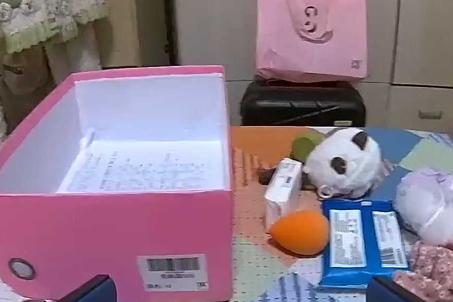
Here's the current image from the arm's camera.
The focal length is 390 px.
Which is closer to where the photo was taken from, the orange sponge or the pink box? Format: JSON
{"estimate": "orange sponge"}

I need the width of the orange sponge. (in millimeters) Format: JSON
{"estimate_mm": 54}

